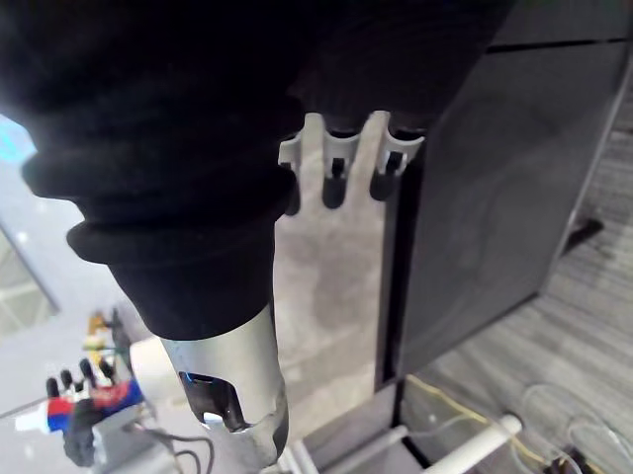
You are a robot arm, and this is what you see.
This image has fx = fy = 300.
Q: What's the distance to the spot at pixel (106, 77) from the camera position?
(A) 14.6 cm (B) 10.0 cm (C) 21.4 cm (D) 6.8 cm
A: (D)
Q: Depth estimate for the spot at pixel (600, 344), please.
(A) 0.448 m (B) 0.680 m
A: (B)
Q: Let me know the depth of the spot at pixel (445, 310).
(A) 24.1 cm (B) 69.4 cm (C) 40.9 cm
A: (C)
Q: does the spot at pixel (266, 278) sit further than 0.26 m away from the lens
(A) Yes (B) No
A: (B)
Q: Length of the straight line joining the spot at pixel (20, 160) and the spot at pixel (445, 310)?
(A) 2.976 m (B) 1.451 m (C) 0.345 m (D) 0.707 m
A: (D)
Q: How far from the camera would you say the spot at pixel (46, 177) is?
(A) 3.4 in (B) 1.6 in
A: (A)
